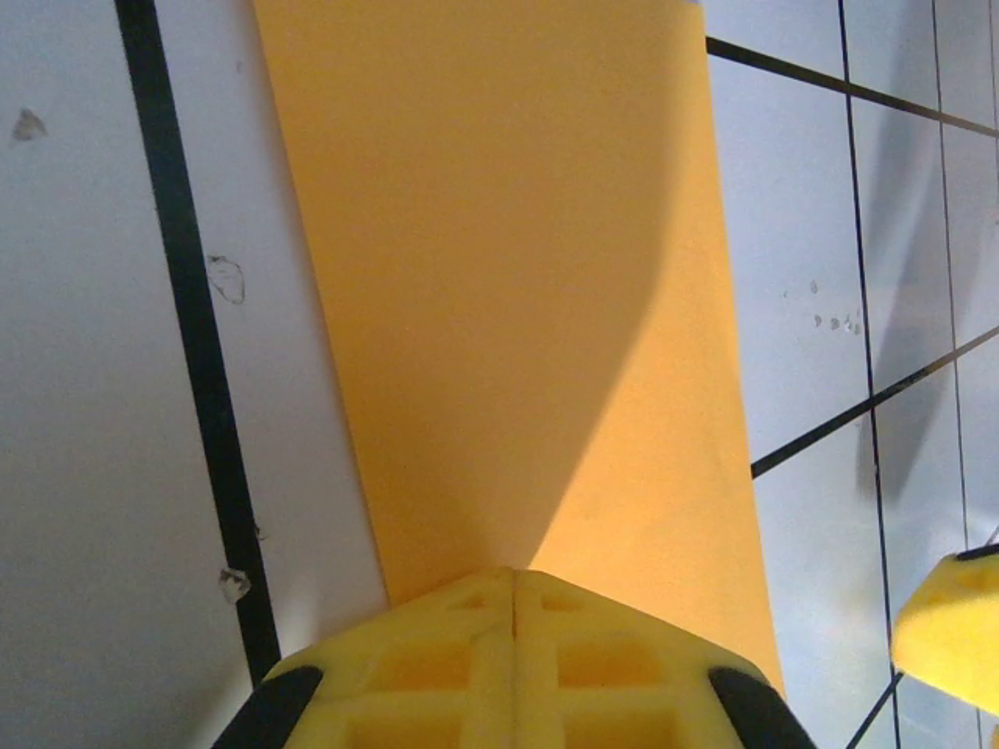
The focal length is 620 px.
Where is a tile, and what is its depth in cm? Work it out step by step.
Pixel: (778, 125)
Edges: (776, 77), (811, 426)
Apparent size = √((811 - 776)² + (426 - 77)²) = 351 px
Actual size ≈ 9.4 cm
Distance from the camera = focal length × actual size / apparent size = 620 × 9.4 / 351 = 16.6 cm
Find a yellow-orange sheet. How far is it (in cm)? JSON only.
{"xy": [504, 170], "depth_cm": 9.8}
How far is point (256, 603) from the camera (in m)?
0.073
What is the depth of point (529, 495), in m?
0.101
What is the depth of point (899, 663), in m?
0.168
